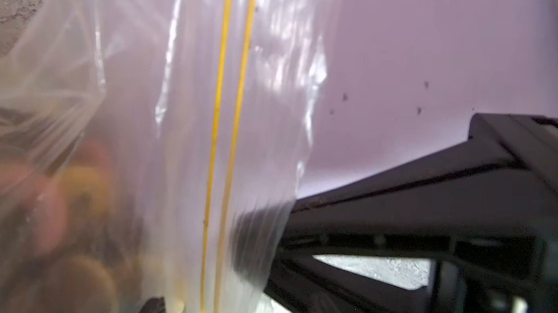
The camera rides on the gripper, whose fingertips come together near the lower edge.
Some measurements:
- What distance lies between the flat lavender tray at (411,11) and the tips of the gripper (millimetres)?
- 174 mm
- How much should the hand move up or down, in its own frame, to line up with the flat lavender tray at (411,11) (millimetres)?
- up: 56 mm
